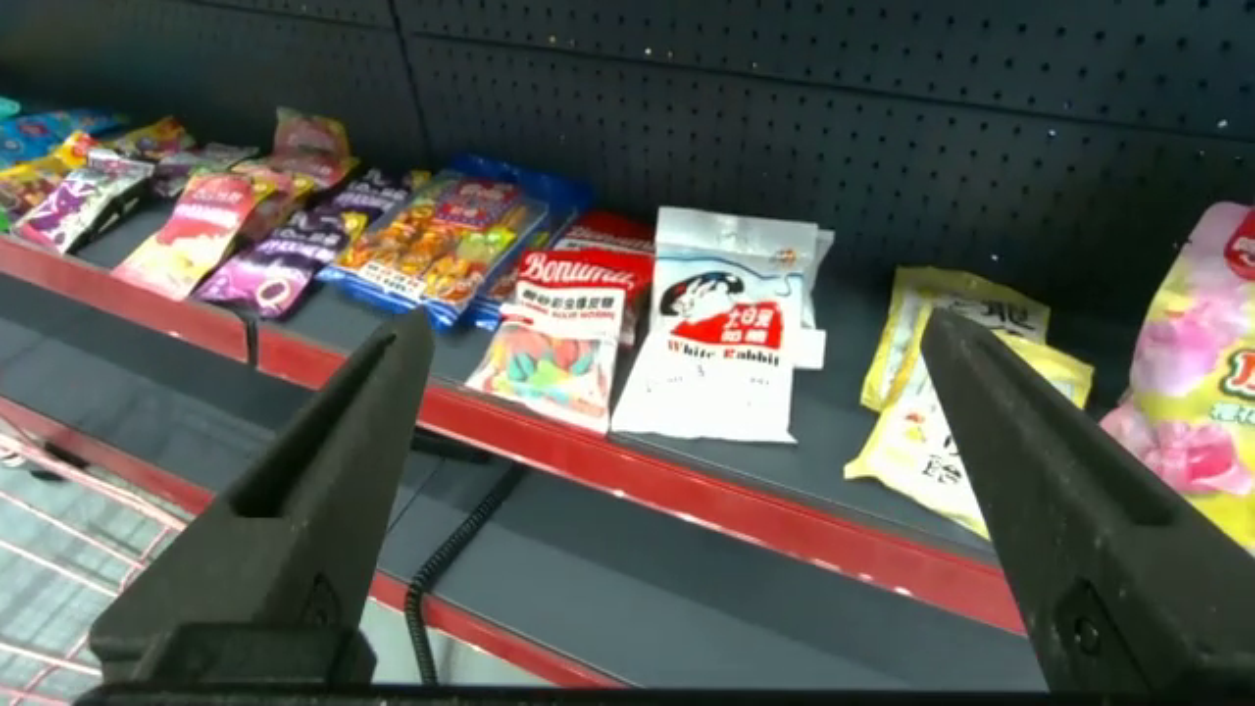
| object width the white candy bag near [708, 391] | 12.0 cm. |
